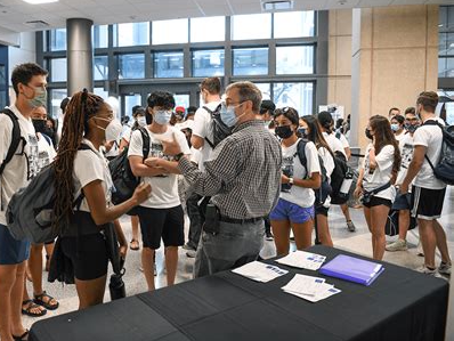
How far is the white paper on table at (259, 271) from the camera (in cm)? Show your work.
Edges: (231, 271), (288, 272)
Real size ≈ 23.9 cm
Size in the image = √((288 − 231)² + (272 − 271)²) = 57 px
Focal length ≈ 400 px
Depth = focal length × real size ÷ size in the image = 400 × 23.9 ÷ 57 = 167.7 cm
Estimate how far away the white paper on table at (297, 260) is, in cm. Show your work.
Edges: (278, 258), (320, 268)
Real size ≈ 19.8 cm
Size in the image = √((320 − 278)² + (268 − 258)²) = 43 px
Depth = focal length × real size ÷ size in the image = 400 × 19.8 ÷ 43 = 184.2 cm
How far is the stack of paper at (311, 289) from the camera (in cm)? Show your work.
Edges: (294, 274), (340, 292)
Real size ≈ 18.8 cm
Size in the image = √((340 − 294)² + (292 − 274)²) = 49 px
Depth = focal length × real size ÷ size in the image = 400 × 18.8 ÷ 49 = 153.5 cm
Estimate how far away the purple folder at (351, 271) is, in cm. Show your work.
Edges: (326, 263), (379, 275)
Real size ≈ 23.1 cm
Size in the image = √((379 − 326)² + (275 − 263)²) = 54 px
Depth = focal length × real size ÷ size in the image = 400 × 23.1 ÷ 54 = 171.1 cm
